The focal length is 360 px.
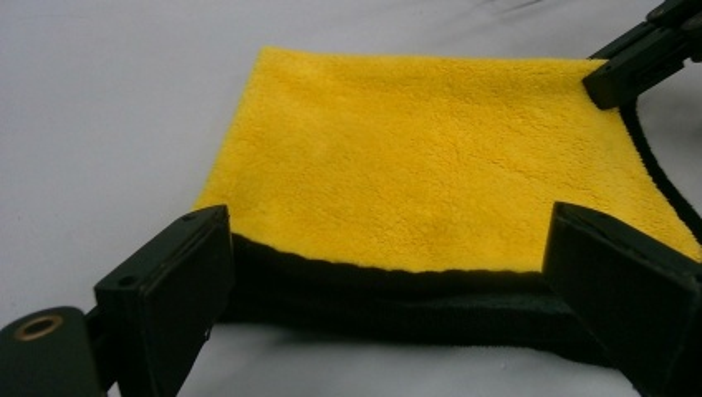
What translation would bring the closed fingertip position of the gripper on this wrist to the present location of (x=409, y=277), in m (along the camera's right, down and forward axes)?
(0.012, 0.021, 0.017)

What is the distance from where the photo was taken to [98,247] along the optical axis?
0.146 m

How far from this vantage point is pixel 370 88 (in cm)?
20.2

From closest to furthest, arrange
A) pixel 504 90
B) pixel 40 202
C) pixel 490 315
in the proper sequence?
pixel 490 315
pixel 40 202
pixel 504 90

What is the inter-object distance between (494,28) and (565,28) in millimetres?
68

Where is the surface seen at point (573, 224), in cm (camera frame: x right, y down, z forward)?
(5.0, 0.6, 8.1)

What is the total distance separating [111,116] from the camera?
0.632 ft

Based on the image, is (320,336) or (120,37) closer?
(320,336)

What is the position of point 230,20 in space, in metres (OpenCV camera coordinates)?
(-0.089, -0.132, 0.264)

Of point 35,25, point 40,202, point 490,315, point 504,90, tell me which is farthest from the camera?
point 35,25

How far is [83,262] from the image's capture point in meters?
0.142

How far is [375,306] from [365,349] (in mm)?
16

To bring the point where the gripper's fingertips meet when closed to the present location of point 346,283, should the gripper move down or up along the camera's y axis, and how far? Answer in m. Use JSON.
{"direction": "down", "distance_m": 0.023}

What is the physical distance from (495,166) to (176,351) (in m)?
0.161

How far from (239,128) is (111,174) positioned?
63 mm

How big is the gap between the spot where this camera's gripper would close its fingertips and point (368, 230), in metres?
0.040

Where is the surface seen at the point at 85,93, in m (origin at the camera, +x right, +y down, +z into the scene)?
(-0.151, -0.060, 0.202)

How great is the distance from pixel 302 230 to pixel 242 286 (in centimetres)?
3.6

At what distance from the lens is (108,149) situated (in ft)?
0.585

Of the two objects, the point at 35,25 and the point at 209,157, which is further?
the point at 35,25

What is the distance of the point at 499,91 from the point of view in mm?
199

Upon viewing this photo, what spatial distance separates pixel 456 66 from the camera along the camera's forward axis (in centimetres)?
20.1

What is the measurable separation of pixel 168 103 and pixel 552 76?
0.710 ft

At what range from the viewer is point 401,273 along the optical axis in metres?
0.131

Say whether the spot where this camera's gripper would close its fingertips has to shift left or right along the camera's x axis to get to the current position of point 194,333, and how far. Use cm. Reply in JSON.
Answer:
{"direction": "left", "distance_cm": 4.2}

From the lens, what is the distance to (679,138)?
0.737ft

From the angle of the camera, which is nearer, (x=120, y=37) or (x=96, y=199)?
(x=96, y=199)
